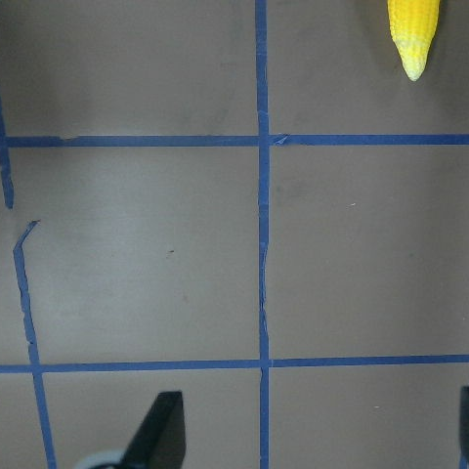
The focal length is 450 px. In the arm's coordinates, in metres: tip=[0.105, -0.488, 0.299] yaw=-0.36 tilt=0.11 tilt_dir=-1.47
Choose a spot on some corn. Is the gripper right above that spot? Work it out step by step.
Corn: at (412, 17)
Where the gripper would land: (284, 234)
Offset right in the image ≈ 0.107 m
Offset up in the image ≈ 0.187 m
Image right, in the arm's axes = (cos(yaw), sin(yaw)) = (cos(-0.36), sin(-0.36)) = (0.936, -0.352)
Image up, in the arm's axes = (-sin(yaw), cos(yaw)) = (0.352, 0.936)
Move = offset right × image right + offset up × image up = 0.107 × (0.936, -0.352) + 0.187 × (0.352, 0.936) = (0.166, 0.137) m
Target = tip + move = (0.105, -0.488) + (0.166, 0.137) = (0.271, -0.351) m
Length of the move = √(0.166² + 0.137²) = 0.215 m
Lined up (within 0.02 m)? 0.215 ≥ 0.02, so no
